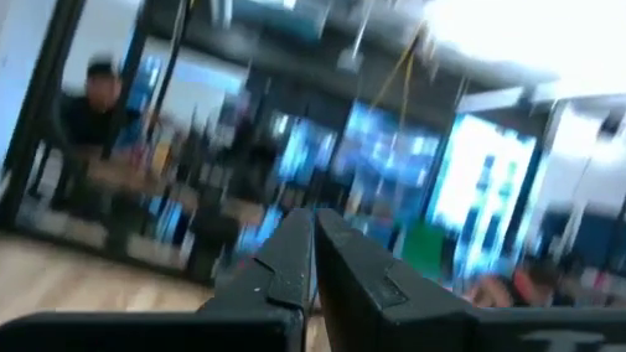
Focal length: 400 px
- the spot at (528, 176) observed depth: 175.5 in.
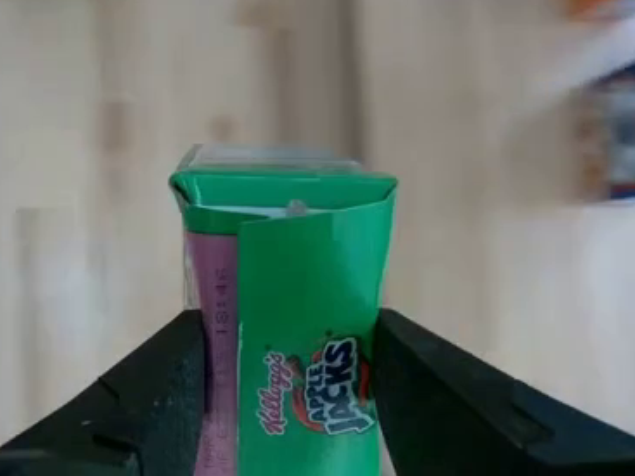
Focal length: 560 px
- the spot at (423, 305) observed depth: 13.1 in.
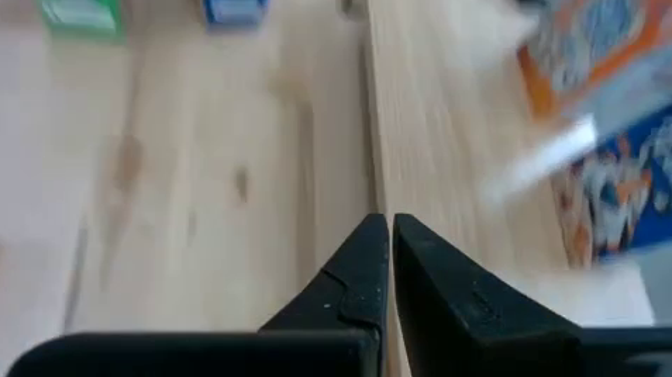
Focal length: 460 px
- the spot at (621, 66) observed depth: 10.9 in.
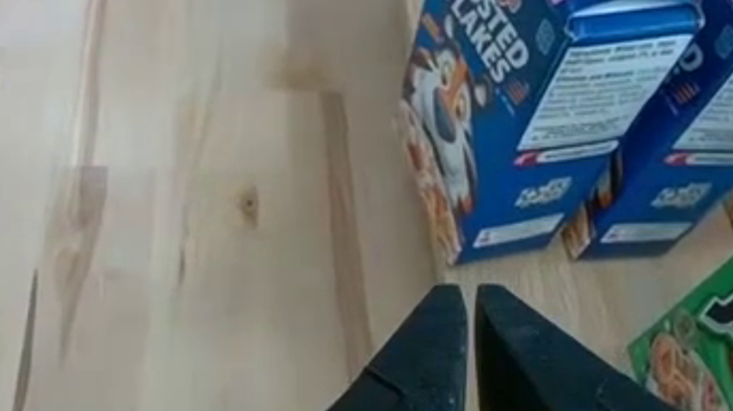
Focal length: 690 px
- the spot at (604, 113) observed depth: 7.5 in.
